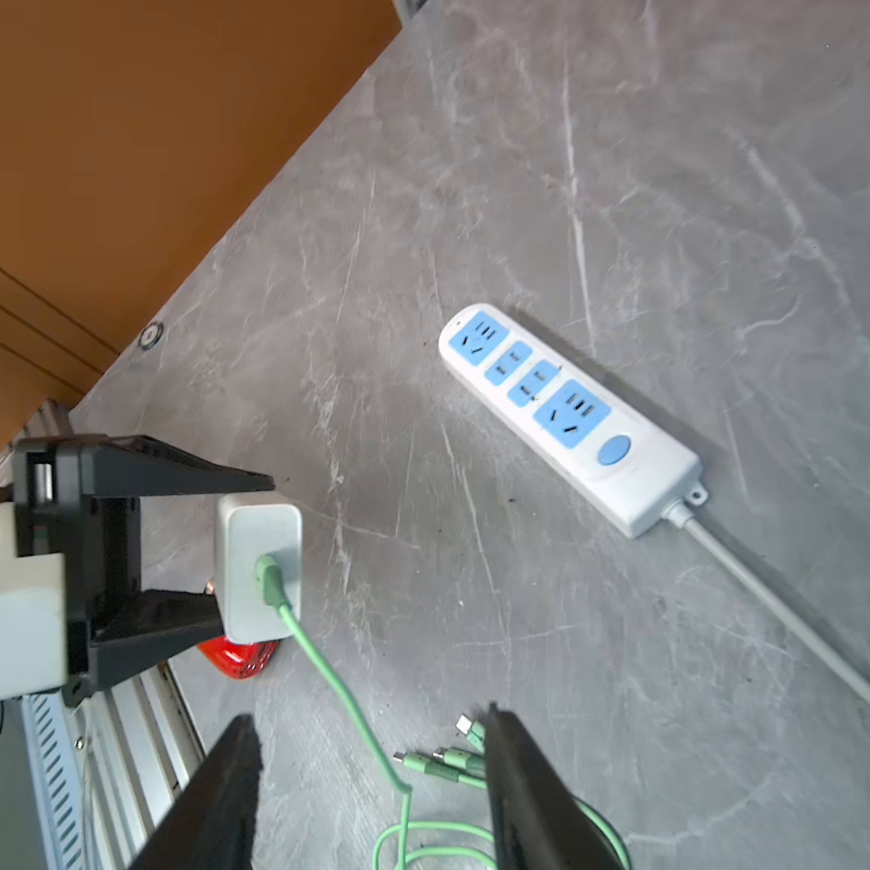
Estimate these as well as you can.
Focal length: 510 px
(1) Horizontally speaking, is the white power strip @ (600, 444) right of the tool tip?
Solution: yes
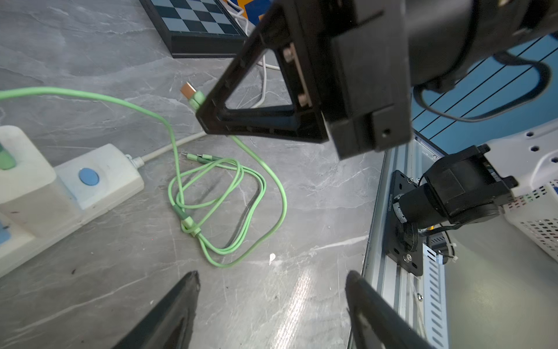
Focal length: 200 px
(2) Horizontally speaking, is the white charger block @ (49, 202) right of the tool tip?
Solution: no
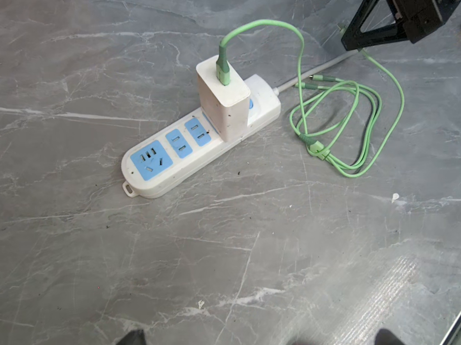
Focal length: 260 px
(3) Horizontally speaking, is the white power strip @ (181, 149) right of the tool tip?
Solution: no
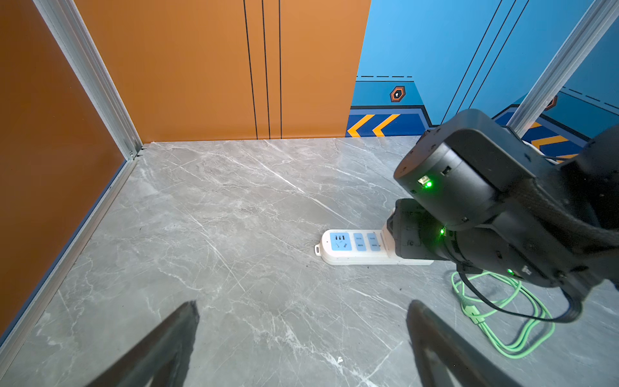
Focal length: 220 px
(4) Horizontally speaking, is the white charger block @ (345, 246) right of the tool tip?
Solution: yes
